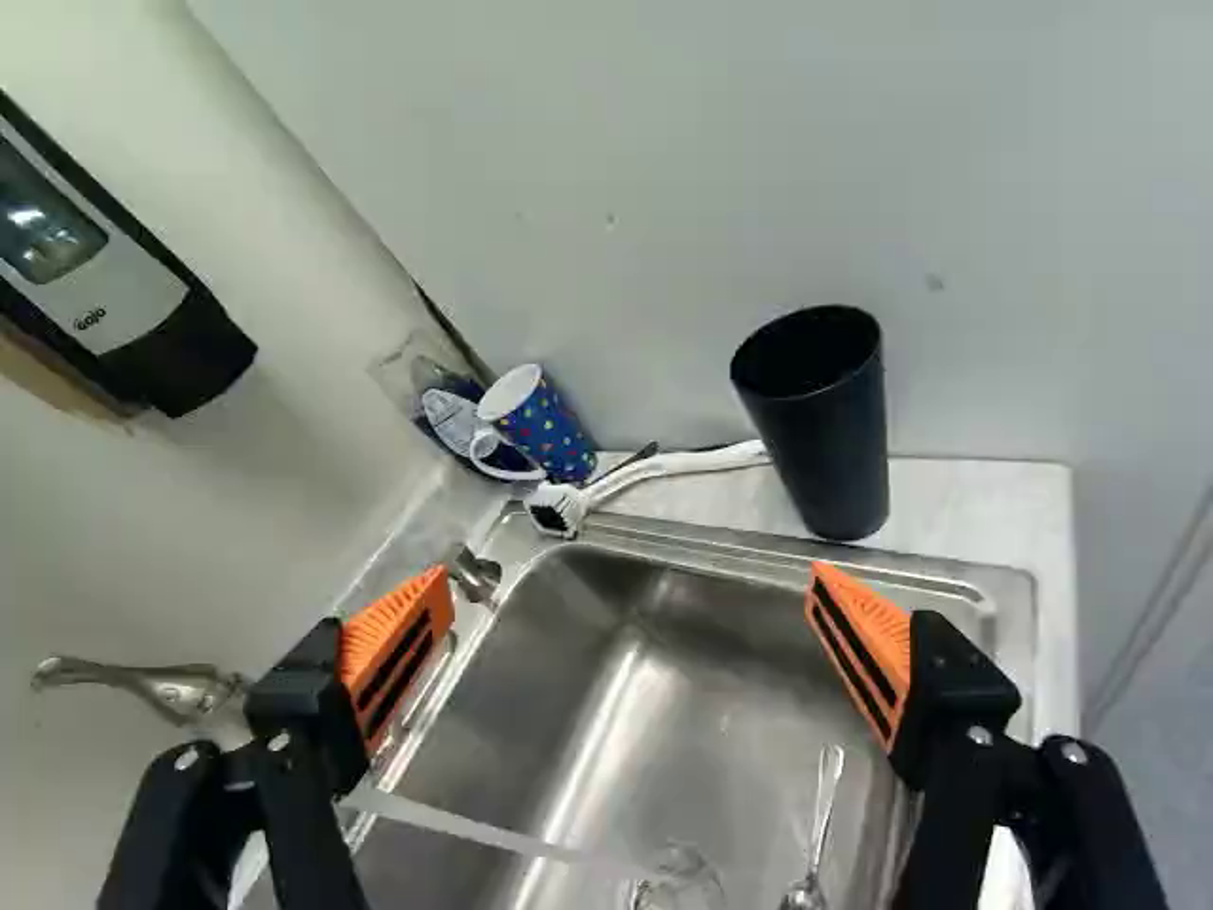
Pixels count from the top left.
The width across the tall black cup at pixel column 819, row 427 works out to 80 mm.
For the sink at pixel column 643, row 700 versus the spoon at pixel column 819, row 835, the deeper object is the sink.
Comparing the tall black cup at pixel column 819, row 427 with the white-handled brush at pixel column 662, row 469, the object at greater depth is the white-handled brush.
The longest visible dimension of the tall black cup at pixel column 819, row 427 is 176 mm.
